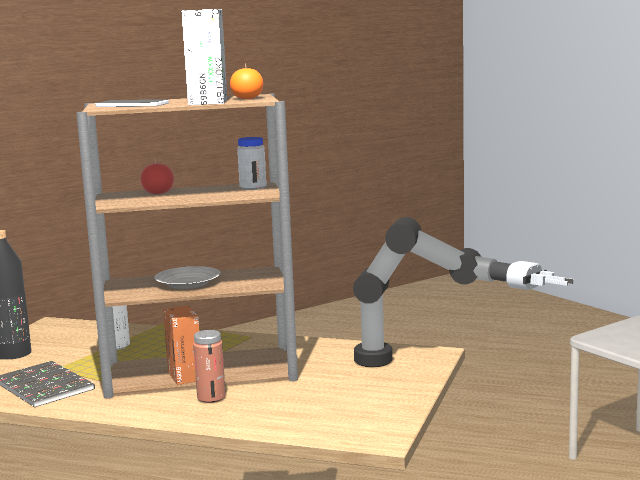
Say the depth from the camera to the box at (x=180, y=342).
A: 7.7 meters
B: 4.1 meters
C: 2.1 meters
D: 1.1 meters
C
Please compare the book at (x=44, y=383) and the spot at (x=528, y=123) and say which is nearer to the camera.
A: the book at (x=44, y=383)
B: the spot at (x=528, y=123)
A
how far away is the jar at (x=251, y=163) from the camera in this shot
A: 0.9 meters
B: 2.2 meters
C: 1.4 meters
B
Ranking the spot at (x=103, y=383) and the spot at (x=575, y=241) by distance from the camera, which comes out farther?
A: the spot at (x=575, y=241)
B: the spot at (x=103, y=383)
A
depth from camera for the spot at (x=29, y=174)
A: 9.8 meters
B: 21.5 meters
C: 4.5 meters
C
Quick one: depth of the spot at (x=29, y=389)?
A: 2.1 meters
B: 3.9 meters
A
